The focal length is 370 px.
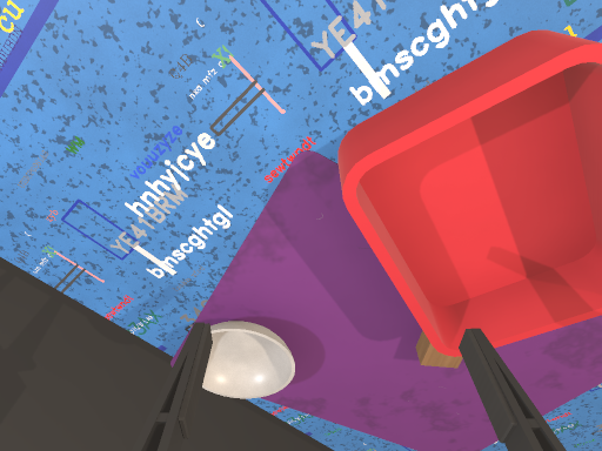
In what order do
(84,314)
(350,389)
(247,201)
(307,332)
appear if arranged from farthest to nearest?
1. (84,314)
2. (350,389)
3. (307,332)
4. (247,201)

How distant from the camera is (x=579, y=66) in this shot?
0.603 ft

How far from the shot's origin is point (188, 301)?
313 mm

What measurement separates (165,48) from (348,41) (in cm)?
10.0

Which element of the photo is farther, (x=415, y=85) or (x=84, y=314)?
(x=84, y=314)

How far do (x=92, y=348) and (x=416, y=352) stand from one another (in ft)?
1.738

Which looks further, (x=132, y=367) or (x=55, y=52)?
(x=132, y=367)

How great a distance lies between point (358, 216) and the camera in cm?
20.6

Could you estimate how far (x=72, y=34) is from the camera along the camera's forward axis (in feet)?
0.658

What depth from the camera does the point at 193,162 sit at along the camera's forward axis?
0.241 m

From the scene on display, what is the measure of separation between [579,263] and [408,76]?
7.53 inches

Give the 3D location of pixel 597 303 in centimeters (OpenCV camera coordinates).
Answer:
(19.5, 5.1, 24.4)

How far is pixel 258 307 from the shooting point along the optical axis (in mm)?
314

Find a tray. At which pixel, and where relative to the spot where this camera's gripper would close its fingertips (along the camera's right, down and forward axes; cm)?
(489, 192), offset (11.2, -5.7, 12.7)

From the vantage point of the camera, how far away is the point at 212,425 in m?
0.695

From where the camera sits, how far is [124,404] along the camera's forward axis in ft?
1.960

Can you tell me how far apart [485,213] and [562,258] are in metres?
0.078

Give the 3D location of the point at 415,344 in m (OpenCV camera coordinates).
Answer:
(0.104, 0.108, 0.336)

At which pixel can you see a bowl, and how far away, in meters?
(247, 361), 0.349 meters
